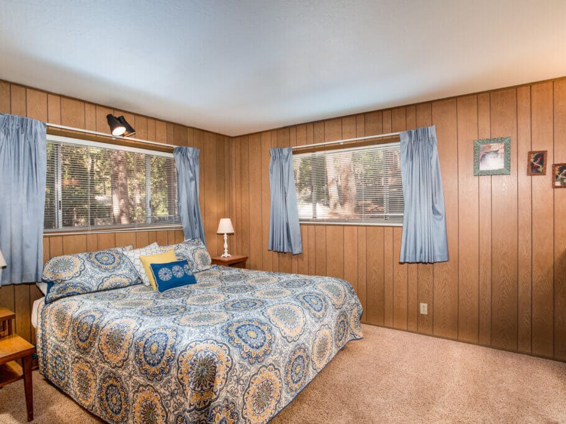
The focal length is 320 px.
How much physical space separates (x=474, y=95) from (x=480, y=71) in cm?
56

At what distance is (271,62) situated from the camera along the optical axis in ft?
8.15

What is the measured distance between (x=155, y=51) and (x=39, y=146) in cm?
150

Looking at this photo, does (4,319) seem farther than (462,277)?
No

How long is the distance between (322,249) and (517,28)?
2.87 m

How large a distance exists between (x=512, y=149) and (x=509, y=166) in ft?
0.49

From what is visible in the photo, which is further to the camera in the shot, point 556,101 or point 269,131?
point 269,131

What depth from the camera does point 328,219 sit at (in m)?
4.08

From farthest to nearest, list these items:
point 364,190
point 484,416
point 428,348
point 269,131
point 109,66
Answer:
1. point 269,131
2. point 364,190
3. point 428,348
4. point 109,66
5. point 484,416

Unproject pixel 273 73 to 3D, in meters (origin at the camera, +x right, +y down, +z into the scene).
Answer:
(-0.08, -1.16, 2.68)

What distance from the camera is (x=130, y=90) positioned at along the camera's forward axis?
3.01 m

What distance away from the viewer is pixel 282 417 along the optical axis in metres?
2.13

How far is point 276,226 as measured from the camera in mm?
4393

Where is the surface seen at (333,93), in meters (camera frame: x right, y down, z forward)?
(0.50, -1.18, 3.17)

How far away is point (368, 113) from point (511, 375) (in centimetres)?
288

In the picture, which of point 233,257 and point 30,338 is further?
point 233,257

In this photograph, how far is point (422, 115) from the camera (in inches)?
134

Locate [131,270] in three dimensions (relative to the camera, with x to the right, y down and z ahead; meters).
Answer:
(-1.43, 0.56, 3.06)

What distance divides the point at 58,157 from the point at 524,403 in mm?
4338

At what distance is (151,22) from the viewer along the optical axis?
6.36ft

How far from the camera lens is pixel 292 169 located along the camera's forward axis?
4264 millimetres

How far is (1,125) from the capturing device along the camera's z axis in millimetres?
2700

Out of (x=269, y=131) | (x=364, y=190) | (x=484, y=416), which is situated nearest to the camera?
(x=484, y=416)
